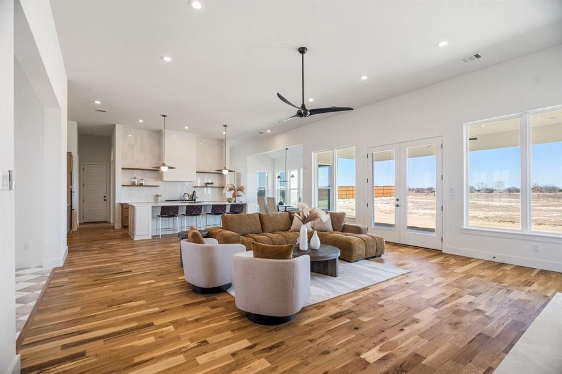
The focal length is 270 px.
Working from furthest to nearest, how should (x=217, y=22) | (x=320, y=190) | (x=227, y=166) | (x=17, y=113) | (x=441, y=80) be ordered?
1. (x=227, y=166)
2. (x=320, y=190)
3. (x=441, y=80)
4. (x=17, y=113)
5. (x=217, y=22)

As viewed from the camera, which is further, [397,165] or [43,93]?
[397,165]

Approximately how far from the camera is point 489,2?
123 inches

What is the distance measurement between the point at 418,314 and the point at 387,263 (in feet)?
6.16

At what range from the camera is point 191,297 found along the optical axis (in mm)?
3205

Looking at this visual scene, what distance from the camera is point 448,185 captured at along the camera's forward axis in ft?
17.7

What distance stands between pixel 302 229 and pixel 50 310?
3.07 metres

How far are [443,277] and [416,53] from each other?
137 inches

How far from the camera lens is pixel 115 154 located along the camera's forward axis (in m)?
8.80

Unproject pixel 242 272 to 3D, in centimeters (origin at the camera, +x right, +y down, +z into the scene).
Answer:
(-37, 83, 258)

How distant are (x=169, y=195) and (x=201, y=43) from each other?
7.10m

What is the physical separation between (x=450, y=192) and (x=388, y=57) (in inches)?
116

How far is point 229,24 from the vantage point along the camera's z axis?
11.5ft

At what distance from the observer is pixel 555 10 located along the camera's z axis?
10.9 feet

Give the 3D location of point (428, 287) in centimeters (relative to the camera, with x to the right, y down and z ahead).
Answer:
(193, 132, 350)

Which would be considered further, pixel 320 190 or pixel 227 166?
pixel 227 166

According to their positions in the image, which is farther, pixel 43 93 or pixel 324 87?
pixel 324 87

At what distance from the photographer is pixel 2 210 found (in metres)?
1.62

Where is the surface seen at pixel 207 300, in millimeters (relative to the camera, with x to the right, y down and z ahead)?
(-865, 1331, 3135)

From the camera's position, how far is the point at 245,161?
12.1m

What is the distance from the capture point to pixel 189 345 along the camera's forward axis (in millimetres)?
2191

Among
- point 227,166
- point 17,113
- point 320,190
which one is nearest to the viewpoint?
point 17,113

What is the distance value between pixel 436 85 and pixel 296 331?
18.3 feet
